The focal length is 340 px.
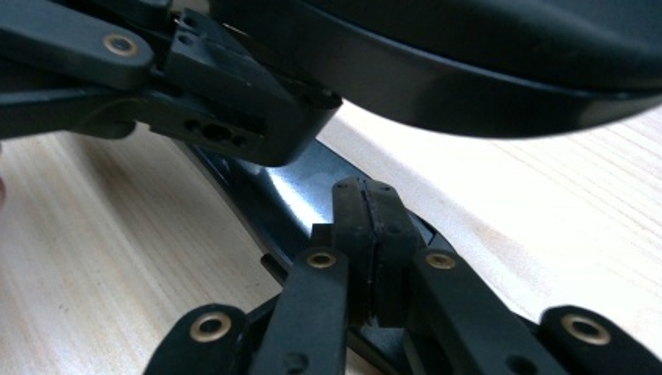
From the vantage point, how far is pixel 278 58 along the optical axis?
0.247ft

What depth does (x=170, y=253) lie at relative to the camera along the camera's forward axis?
0.391 feet

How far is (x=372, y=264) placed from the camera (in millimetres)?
73

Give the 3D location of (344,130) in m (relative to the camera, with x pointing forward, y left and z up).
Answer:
(0.163, -0.007, 0.027)

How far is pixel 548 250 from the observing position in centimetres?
13.4

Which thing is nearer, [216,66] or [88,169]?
[216,66]

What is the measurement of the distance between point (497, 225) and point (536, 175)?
3.9cm

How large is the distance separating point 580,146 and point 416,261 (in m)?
0.156

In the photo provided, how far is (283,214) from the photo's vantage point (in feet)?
0.363

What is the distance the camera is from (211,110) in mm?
69

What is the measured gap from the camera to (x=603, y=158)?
0.553 feet

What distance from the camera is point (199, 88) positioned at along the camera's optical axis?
0.223 ft

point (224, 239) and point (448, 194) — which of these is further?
point (448, 194)

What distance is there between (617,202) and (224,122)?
174 millimetres

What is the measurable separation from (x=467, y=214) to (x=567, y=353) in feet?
0.311

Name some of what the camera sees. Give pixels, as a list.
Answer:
- housing (506, 64)

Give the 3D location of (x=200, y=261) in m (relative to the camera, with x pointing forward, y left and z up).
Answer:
(0.118, 0.045, -0.026)
